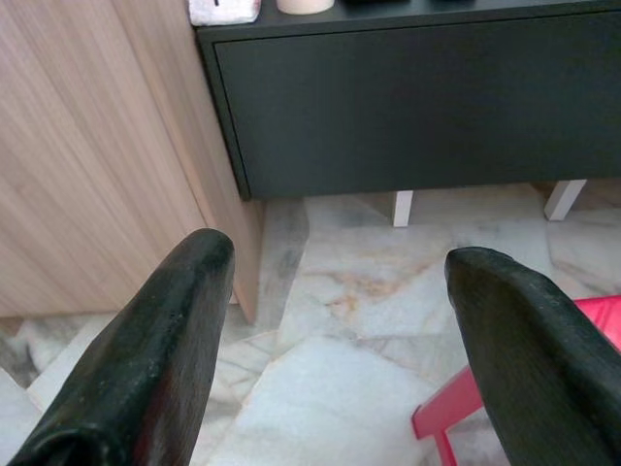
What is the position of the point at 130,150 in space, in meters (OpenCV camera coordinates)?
(-0.232, -0.103, 0.508)

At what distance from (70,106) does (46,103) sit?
0.087ft

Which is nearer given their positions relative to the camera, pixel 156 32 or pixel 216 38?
pixel 156 32

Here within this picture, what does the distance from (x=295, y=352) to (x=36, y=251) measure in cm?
50.8

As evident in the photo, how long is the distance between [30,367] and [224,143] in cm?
64.2

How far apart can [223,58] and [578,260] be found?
35.03 inches

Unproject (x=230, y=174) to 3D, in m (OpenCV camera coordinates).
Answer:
(-0.151, -0.106, 0.740)

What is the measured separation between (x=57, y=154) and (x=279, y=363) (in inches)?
21.41

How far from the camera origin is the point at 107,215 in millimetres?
599

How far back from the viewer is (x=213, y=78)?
2.007ft

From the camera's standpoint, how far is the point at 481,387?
88 mm

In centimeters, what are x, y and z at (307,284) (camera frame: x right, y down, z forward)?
(-1.0, 12.6, 93.0)

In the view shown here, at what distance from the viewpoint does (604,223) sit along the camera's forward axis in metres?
0.986

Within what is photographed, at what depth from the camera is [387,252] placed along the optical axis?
3.194ft

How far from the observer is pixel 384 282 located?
3.009 ft

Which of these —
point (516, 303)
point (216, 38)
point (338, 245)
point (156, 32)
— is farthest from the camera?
point (338, 245)

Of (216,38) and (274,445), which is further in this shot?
(274,445)

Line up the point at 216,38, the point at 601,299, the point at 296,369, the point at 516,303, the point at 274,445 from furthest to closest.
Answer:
the point at 296,369 > the point at 274,445 > the point at 216,38 > the point at 601,299 > the point at 516,303

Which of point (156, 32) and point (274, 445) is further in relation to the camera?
point (274, 445)

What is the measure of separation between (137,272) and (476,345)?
0.722 m

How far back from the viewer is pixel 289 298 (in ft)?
2.985

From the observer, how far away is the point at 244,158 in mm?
738

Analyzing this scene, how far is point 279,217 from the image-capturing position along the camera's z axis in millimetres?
1077
